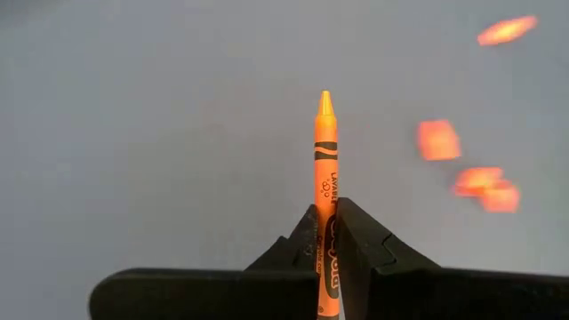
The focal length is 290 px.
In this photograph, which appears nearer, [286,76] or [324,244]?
[324,244]

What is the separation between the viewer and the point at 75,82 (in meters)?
0.116

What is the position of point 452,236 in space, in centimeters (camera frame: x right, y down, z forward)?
(10.1, 4.4, 17.4)

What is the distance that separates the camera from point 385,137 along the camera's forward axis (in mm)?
167

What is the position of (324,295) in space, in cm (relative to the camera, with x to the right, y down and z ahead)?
(1.2, 4.1, 8.9)

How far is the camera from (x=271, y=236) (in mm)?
135

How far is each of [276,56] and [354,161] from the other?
69 millimetres

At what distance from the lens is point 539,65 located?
233mm

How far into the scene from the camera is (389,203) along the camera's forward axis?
0.162m

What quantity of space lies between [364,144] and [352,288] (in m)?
0.103

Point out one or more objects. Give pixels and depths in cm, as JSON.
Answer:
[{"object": "orange crayon", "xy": [326, 169], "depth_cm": 9.9}]

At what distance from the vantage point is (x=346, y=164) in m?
0.155

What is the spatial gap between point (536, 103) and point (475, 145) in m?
0.084

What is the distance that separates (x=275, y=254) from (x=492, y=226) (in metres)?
0.187

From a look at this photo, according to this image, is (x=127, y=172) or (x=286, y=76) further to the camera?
(x=286, y=76)

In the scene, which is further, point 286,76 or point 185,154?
point 286,76

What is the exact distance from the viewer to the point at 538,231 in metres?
0.203

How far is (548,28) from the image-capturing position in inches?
9.63
